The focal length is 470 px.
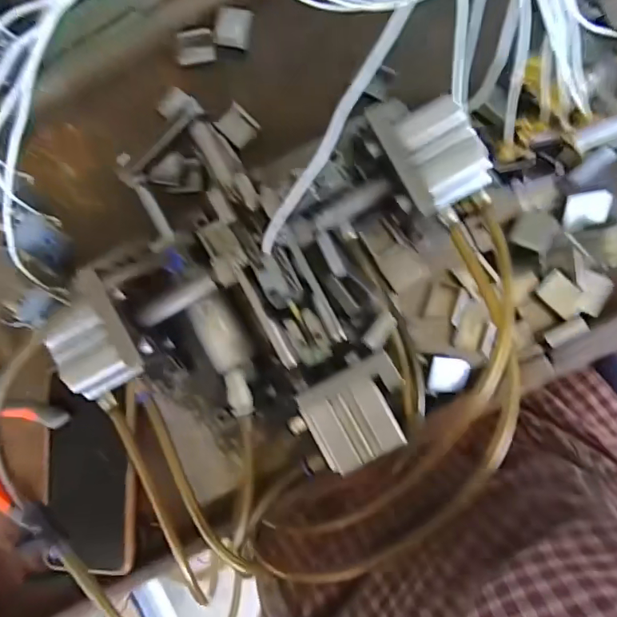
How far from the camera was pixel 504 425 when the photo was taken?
28.8cm

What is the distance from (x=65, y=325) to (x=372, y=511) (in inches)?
9.55

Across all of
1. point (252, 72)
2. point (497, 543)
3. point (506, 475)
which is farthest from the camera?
point (252, 72)

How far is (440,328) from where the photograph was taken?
36.6cm

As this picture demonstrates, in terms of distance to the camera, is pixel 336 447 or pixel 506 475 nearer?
pixel 336 447

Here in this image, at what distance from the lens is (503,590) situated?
0.786ft

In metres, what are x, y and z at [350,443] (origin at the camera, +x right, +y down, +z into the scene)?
(0.029, 0.093, 0.319)

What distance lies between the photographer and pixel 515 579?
24.3 centimetres

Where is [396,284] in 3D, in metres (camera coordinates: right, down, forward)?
(0.069, -0.018, 0.366)

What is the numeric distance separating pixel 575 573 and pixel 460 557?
96 mm

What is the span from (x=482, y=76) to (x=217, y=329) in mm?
268

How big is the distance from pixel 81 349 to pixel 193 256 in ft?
0.329

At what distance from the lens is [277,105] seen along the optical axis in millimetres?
396

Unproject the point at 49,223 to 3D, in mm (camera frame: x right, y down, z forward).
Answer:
(-207, -68, 379)

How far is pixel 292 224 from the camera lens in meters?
0.315

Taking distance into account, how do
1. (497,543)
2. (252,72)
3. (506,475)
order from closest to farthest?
(497,543) → (506,475) → (252,72)

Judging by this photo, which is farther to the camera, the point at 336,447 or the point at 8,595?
the point at 8,595

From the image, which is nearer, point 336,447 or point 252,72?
point 336,447

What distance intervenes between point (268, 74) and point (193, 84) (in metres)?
0.064

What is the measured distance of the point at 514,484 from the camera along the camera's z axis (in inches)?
13.64

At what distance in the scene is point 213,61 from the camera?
15.53 inches

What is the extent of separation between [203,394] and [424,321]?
0.623ft

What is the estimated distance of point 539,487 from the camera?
13.79 inches
